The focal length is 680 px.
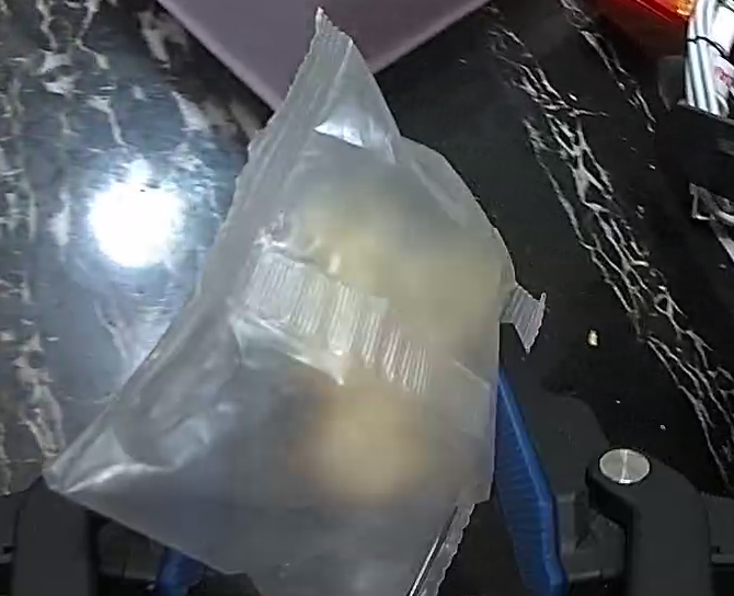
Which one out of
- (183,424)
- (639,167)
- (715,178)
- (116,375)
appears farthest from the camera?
(639,167)

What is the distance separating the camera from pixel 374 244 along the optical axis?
0.096 m

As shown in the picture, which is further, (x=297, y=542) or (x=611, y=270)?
(x=611, y=270)

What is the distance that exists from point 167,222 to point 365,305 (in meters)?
0.067

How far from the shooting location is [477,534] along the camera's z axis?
129 millimetres

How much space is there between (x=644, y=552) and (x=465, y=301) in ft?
0.170

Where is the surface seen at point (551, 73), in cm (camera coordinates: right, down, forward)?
(5.7, -6.7, 19.1)

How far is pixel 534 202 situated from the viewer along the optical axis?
168 mm

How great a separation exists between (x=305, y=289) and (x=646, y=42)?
176 mm

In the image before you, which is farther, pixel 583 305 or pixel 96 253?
pixel 583 305

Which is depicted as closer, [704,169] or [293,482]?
[293,482]

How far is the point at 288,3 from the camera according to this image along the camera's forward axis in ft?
0.431

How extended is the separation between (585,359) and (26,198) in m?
0.131

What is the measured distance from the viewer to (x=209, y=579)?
4.44 inches

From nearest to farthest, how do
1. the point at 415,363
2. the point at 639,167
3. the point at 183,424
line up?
the point at 183,424, the point at 415,363, the point at 639,167

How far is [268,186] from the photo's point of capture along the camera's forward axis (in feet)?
0.297

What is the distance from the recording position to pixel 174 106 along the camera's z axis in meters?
0.151

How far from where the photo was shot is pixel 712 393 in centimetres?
15.7

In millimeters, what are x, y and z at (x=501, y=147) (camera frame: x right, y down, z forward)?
(36, -39, 173)

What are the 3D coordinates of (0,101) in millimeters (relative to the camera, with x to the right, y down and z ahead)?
(-88, -43, 139)

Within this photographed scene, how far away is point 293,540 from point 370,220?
4.6 centimetres

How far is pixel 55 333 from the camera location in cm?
12.3

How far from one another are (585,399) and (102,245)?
0.111m
